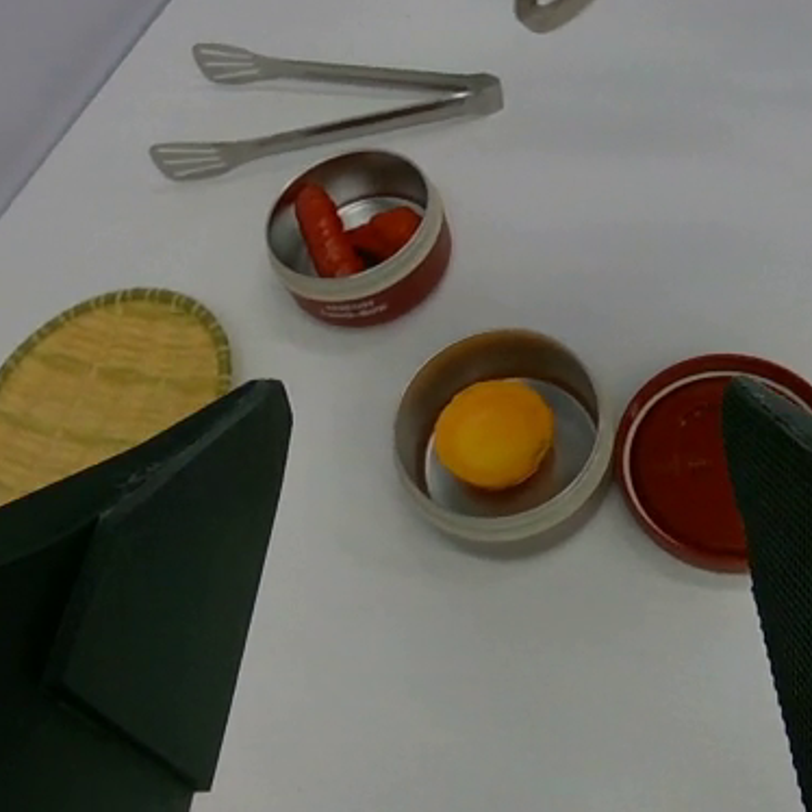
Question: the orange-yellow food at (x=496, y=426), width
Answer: Around 61 mm, I'd say.

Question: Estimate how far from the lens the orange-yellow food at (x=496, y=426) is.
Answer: Estimated at 454 mm.

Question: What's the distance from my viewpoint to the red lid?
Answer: The camera is 451 mm from the red lid.

